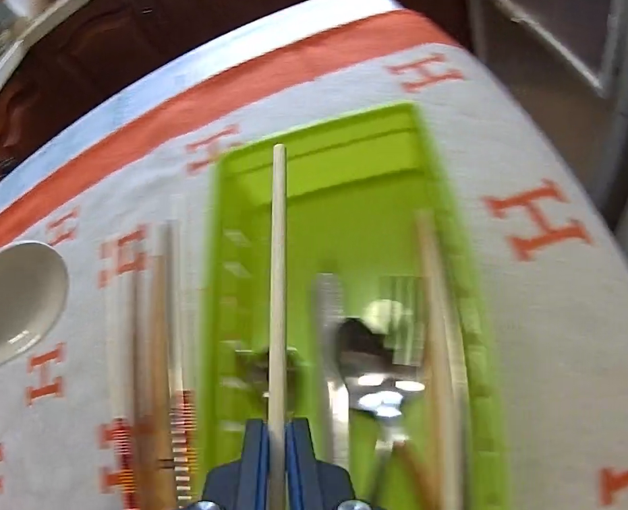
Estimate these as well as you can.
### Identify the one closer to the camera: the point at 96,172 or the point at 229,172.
the point at 229,172

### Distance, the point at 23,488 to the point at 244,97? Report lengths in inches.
14.4 in

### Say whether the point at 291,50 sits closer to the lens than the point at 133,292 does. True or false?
false

